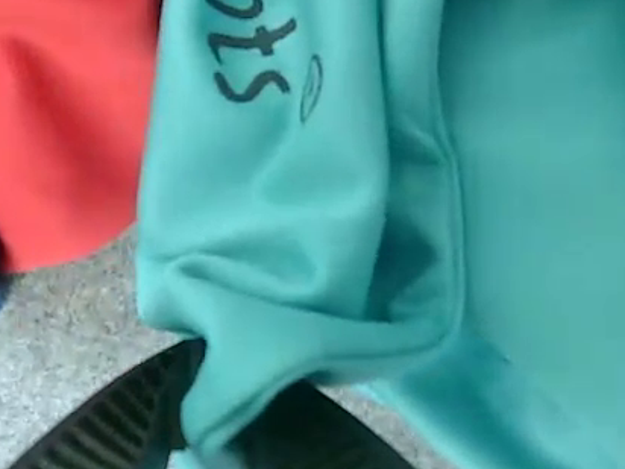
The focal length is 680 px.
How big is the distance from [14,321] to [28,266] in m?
0.04

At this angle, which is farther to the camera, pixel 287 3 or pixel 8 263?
pixel 8 263

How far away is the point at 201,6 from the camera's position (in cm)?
11.4

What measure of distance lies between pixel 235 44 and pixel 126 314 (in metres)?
0.09

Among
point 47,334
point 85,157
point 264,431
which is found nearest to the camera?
point 264,431

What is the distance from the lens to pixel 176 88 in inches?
4.55

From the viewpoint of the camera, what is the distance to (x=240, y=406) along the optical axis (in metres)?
0.11

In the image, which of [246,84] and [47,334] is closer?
[246,84]

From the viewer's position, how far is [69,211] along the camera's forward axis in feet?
0.45

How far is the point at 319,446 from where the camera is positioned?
0.10 m

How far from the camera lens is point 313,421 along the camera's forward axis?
0.11m

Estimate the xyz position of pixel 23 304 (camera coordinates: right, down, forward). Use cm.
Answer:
(-7.8, 1.9, 18.0)

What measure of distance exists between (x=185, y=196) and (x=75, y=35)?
3.3cm

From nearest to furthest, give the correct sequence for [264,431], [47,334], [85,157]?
[264,431] < [85,157] < [47,334]

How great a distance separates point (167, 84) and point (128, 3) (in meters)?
0.01

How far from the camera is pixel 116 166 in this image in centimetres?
13.9

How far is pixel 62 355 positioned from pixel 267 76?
0.11m

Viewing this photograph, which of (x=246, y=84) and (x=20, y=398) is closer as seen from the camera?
(x=246, y=84)

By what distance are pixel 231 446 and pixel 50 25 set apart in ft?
0.25

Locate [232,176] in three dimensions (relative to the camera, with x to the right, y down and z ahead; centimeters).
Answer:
(-1.4, -1.0, 12.1)

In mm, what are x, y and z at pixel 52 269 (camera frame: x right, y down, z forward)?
(-69, 9, 177)

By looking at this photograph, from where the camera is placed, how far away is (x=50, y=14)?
0.346 feet

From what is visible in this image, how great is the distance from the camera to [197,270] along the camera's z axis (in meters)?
0.12
